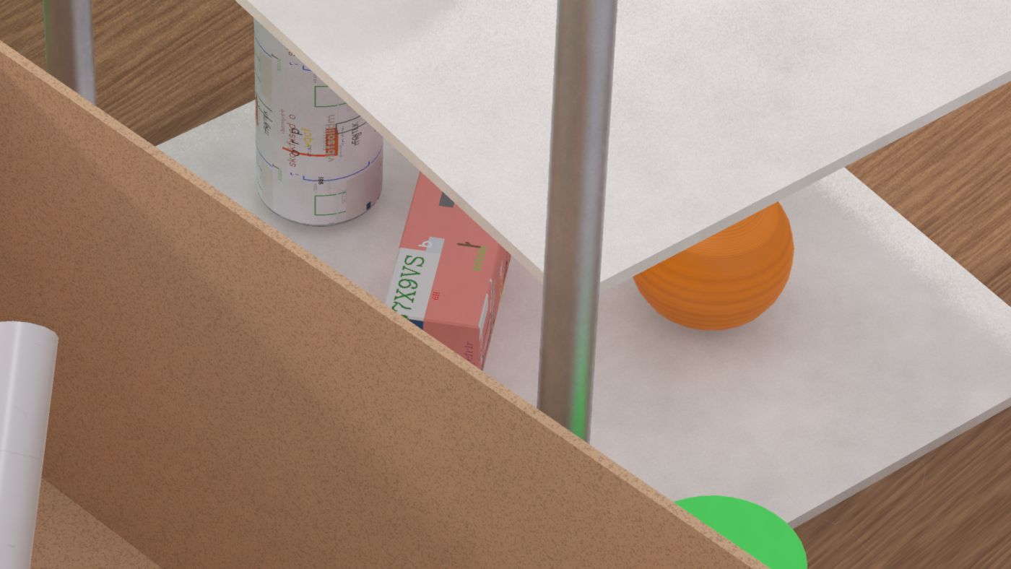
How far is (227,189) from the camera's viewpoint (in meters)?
1.79

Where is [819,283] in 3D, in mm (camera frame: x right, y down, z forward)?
(130, 0, 1755)

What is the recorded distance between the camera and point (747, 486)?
1671 millimetres

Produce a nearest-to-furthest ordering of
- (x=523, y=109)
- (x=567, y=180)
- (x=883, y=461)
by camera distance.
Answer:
(x=567, y=180), (x=523, y=109), (x=883, y=461)

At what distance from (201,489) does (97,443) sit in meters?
0.06

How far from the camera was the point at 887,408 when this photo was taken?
1.70 meters

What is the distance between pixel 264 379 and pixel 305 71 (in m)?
0.23

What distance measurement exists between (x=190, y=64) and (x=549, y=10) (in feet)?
1.01

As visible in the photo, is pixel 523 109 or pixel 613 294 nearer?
pixel 523 109

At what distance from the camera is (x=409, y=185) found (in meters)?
1.79

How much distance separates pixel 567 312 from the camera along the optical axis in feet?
4.80

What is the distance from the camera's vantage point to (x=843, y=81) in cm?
155.9

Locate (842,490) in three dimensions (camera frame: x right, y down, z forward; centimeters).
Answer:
(13.3, 8.1, 167.1)

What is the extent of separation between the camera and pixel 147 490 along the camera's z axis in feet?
5.28

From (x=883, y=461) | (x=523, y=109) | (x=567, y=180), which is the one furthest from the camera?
(x=883, y=461)

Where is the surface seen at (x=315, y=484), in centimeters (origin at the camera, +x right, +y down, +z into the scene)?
(-6.8, 7.2, 151.8)

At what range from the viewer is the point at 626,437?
1.69 metres

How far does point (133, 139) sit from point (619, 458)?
0.940ft

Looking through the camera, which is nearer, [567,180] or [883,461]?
[567,180]

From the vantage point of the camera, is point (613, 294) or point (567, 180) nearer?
point (567, 180)

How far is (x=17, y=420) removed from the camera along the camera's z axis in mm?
1426

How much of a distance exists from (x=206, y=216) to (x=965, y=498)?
0.37 metres

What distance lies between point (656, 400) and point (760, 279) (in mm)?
64
